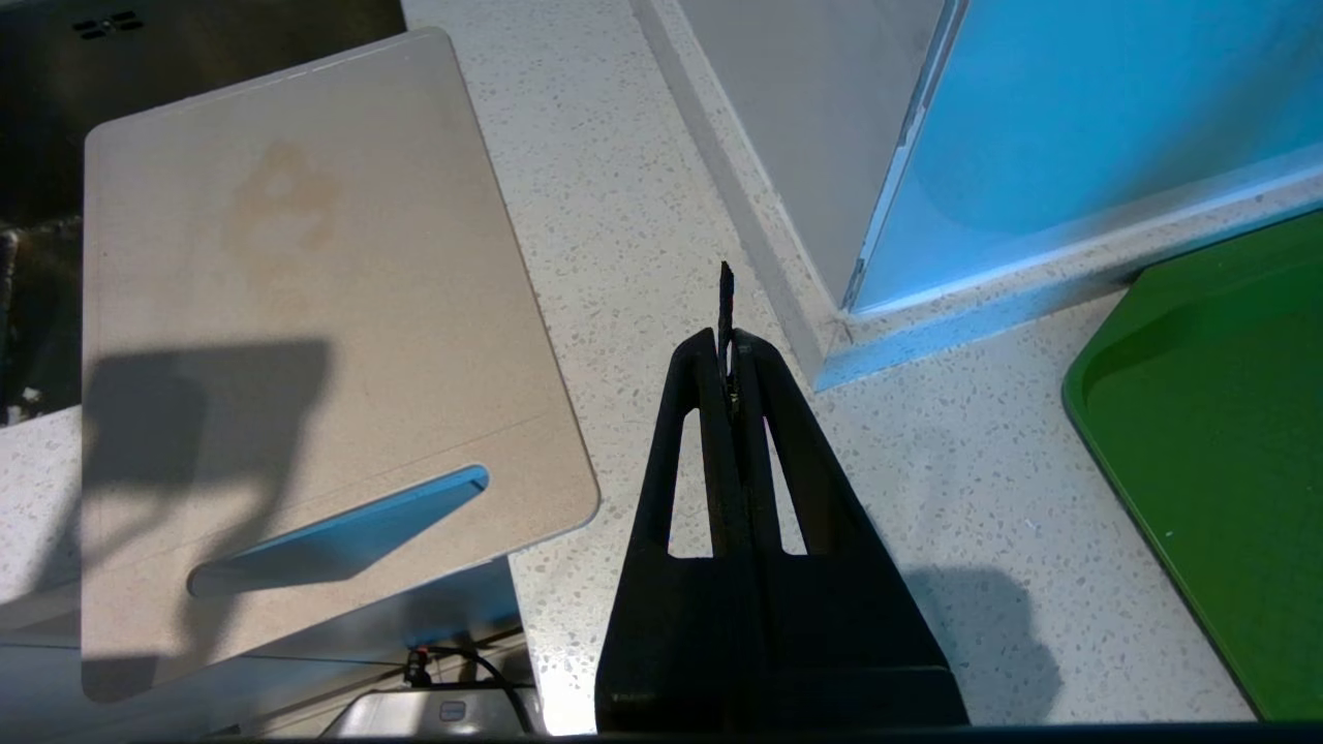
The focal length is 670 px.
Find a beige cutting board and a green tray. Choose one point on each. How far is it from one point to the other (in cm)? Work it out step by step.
Beige cutting board: at (318, 363), depth ≈ 36.2 cm
Green tray: at (1196, 370), depth ≈ 34.0 cm
Difference in the image plane ≈ 46.4 cm
Depth difference = 36.2 − 34.0 = 2.2 cm
Straight-line distance = √(difference in the image plane² + depth difference²) = √(46.4² + 2.2²) = 46.5 cm
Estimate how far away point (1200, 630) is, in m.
0.292
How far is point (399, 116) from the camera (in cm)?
43.9
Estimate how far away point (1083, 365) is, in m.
0.335
